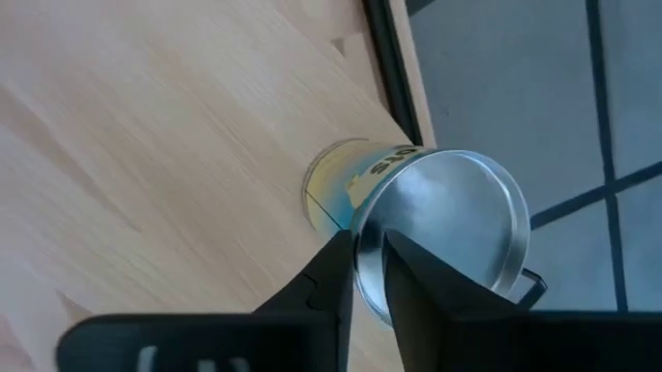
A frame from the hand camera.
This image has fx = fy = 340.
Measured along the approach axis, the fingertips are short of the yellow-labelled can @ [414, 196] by 9 mm.
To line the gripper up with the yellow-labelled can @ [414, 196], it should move 16 mm right and 14 mm up.
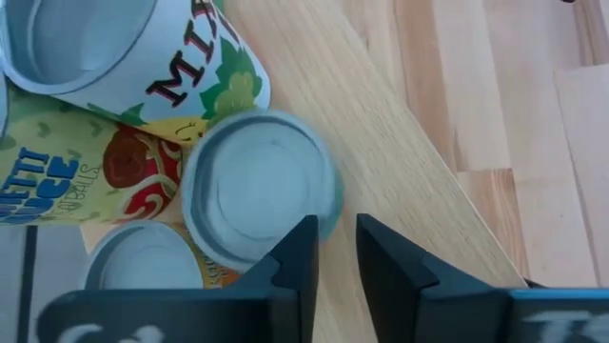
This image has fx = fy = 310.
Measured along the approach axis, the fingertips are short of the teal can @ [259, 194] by 18 mm.
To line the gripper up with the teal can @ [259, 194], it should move 30 mm left and 5 mm up.
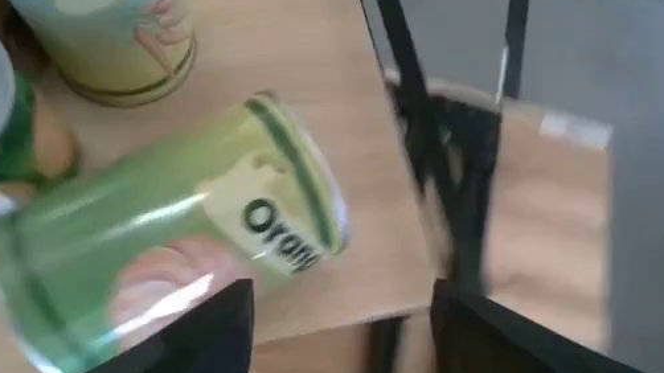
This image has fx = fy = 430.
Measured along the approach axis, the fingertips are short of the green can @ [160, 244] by 36 mm.
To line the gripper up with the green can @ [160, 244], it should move 59 mm left and 0 mm up.
